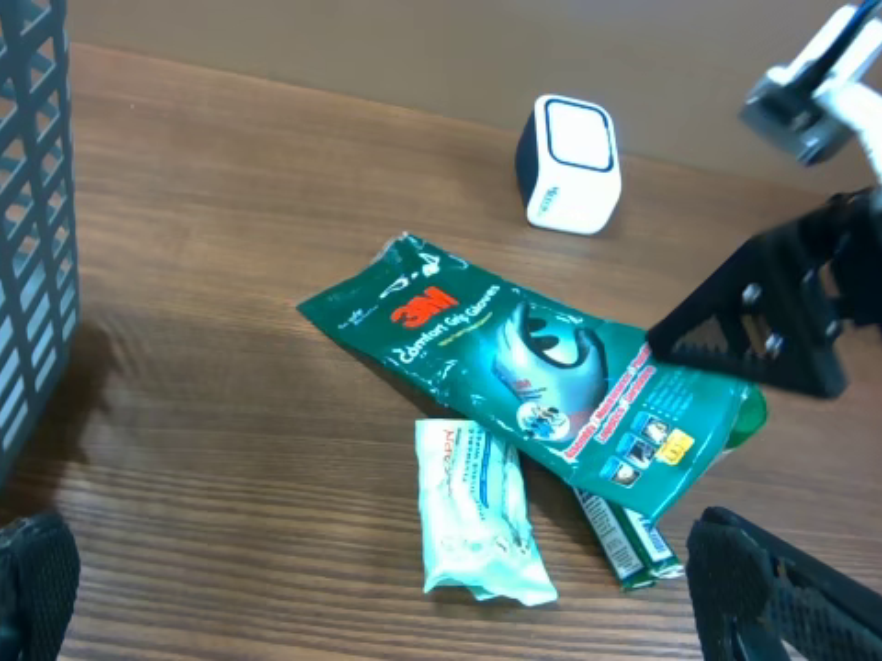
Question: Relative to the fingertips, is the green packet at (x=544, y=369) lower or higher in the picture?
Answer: Higher.

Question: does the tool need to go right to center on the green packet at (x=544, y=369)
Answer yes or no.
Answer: Yes.

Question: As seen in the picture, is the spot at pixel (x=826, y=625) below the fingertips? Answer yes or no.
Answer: Yes.

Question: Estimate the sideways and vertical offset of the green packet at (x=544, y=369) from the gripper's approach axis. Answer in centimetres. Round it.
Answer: Right by 11 cm, then down by 13 cm.

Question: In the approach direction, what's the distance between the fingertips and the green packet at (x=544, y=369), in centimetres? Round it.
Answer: Approximately 28 cm.

